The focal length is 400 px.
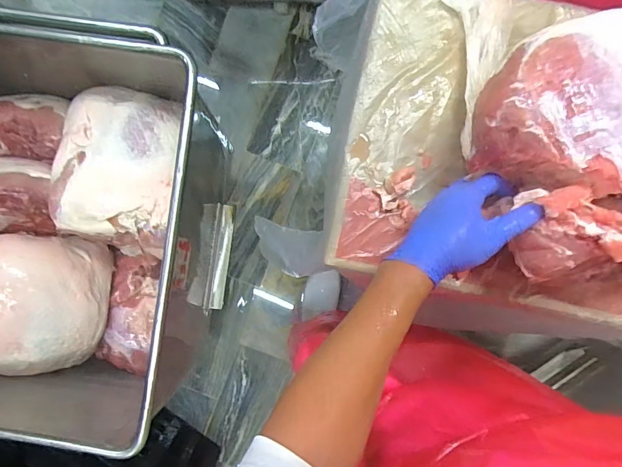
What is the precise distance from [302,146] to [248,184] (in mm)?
204

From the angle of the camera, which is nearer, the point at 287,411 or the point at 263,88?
the point at 287,411

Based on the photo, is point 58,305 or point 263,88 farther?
point 263,88

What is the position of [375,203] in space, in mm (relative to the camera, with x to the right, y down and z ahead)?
(83, -38, 524)

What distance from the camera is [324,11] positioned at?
25.86 inches

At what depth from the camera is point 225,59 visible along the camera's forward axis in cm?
122.4

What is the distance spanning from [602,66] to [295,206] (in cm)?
93.7

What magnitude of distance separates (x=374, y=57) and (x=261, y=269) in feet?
2.778

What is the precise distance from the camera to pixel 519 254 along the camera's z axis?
17.58 inches

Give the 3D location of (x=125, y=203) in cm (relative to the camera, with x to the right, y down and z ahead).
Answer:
(-32.9, -5.3, 68.7)

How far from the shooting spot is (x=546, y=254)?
0.423 meters

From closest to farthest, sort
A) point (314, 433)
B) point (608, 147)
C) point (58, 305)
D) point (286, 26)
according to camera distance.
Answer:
point (314, 433)
point (608, 147)
point (58, 305)
point (286, 26)

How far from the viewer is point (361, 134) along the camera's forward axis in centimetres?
52.8

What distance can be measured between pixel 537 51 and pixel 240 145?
952 mm

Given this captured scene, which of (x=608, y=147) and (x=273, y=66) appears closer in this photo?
(x=608, y=147)

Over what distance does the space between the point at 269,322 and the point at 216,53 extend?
84.7 centimetres

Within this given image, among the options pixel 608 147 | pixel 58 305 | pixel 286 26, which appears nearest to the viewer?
pixel 608 147

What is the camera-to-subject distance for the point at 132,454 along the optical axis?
0.603 metres

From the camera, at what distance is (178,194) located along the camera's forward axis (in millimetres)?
611

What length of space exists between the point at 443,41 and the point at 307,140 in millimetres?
744

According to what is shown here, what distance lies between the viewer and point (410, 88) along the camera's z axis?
0.532m

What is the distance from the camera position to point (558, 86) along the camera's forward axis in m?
0.382

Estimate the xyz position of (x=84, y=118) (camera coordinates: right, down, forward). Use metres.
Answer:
(-0.391, -0.197, 0.672)
